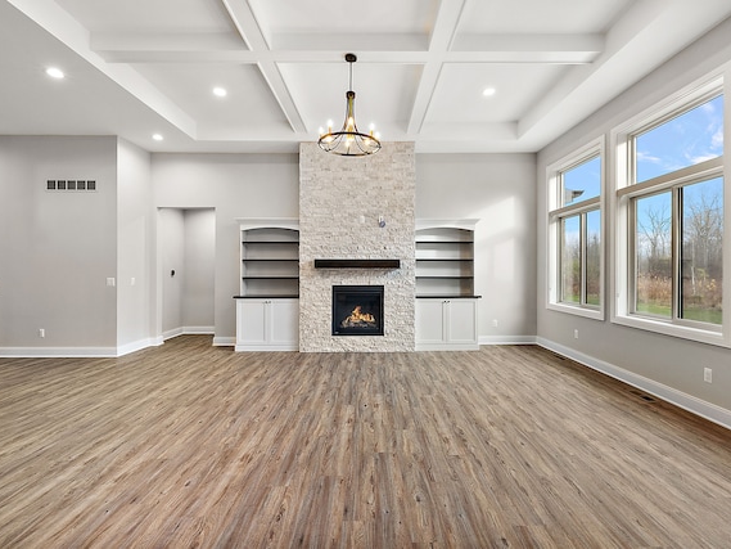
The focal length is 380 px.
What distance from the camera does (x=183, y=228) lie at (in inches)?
296

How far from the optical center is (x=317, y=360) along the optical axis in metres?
5.35

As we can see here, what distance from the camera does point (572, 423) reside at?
9.98 ft

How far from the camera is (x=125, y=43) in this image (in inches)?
143

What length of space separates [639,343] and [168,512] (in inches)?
172

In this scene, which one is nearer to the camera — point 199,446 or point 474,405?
point 199,446

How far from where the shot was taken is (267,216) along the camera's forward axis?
650cm

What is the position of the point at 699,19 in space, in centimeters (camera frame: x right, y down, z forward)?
(263, -200, 295)

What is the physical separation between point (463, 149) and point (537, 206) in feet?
5.24

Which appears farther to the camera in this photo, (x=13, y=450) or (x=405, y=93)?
(x=405, y=93)

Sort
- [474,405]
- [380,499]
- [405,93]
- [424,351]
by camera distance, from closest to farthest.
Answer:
[380,499] < [474,405] < [405,93] < [424,351]

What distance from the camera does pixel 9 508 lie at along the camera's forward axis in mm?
2018

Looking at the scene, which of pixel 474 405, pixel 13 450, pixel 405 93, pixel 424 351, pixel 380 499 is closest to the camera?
pixel 380 499

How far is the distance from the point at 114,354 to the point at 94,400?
221cm

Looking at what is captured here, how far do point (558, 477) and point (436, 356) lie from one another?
3.27m

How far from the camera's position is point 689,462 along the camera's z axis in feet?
7.88

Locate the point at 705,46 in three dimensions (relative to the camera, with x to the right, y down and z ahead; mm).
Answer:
(2850, -1903, 3132)

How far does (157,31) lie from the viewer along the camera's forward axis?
3.60m

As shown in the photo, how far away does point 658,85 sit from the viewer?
3671 mm

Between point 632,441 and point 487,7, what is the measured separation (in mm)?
3625

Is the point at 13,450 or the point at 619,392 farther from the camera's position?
the point at 619,392

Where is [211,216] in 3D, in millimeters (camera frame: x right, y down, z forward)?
(-3011, -1133, 7516)

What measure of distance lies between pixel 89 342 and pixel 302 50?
5031mm
